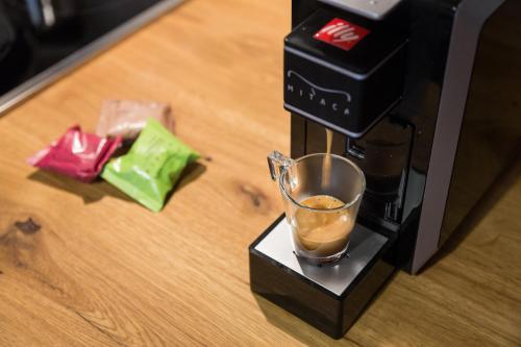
To grasp the glass espresso cup, what opening width is needed?
Answer:
about 2.4 inches
What's the real length of the glass cup rim, longest dimension?
Answer:
about 2.6 inches
Longest visible extent of the stainless steel drip tray at (327, 272)?
Answer:
about 3.6 inches
